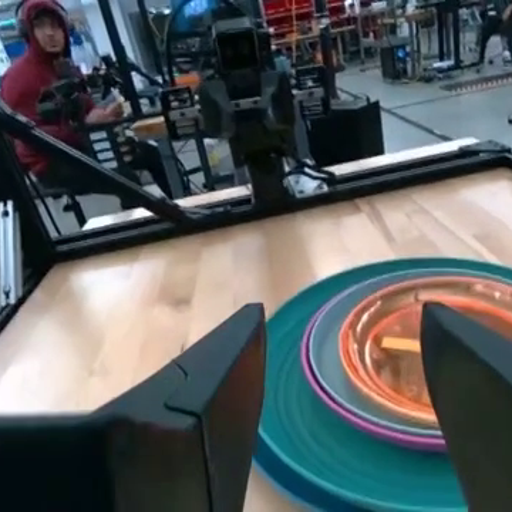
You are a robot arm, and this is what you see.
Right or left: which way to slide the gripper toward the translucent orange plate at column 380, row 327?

Right

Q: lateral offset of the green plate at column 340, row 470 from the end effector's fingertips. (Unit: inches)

0.5 inches to the right

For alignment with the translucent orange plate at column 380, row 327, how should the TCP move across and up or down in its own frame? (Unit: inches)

2.1 inches to the right; 4.6 inches down

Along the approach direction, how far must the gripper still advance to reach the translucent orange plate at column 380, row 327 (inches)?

Approximately 8.2 inches

